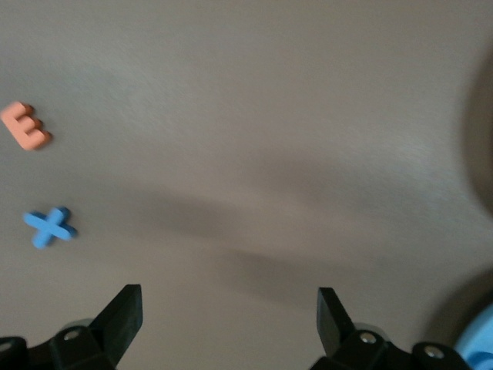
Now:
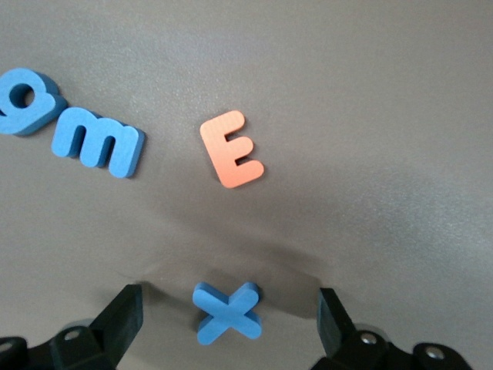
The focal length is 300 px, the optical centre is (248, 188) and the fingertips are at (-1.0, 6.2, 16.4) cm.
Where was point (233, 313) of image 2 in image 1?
[50, 224]
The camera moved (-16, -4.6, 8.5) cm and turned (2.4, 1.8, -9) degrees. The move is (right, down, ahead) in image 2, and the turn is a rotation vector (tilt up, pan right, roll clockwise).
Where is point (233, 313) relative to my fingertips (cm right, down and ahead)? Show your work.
Match in image 1: (50, 224)
Lens distortion: small
With the camera's turn undone = (50, 224) rotated by (-2.4, -1.8, 9) degrees = (31, 205)
Parallax in x = 31 - 233 = -202 px
Pixels from centre = 31 - 248 = -217 px
Depth = (focal length · move right - pixels from centre · move ahead) / parallax = (300 · (-16) - (-217) · 8.5) / (-202) = (-4800 - (-1844.5)) / (-202) = -2955.5 / (-202) = 14.6 cm
Right of the camera = (x - centre x) · depth / focal length = (233 - 248) · 14.6 / 300 = -0.7 cm
Down from the camera = (y - centre y) · depth / focal length = (313 - 188) · 14.6 / 300 = 6.1 cm
From the fingertips = (right, down, depth) - fingertips = (-0.7, 6.1, 14.6) - (-1.0, 6.2, 16.4) = (0.3, -0.1, -1.8) cm
Between the fingers? yes
